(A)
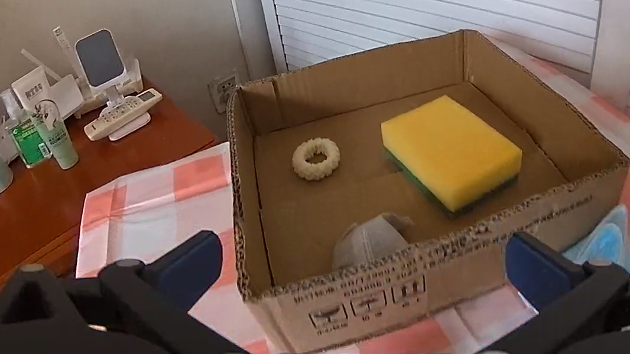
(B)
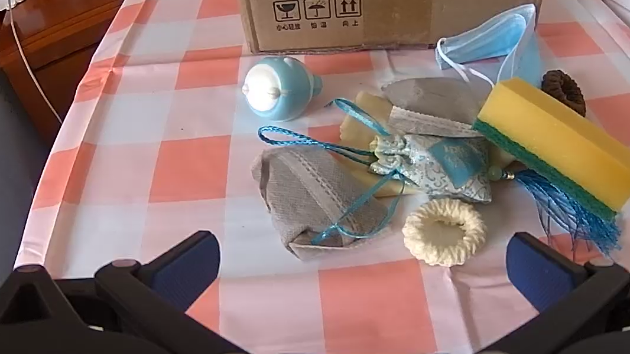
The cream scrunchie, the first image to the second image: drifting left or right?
right
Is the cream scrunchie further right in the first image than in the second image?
no
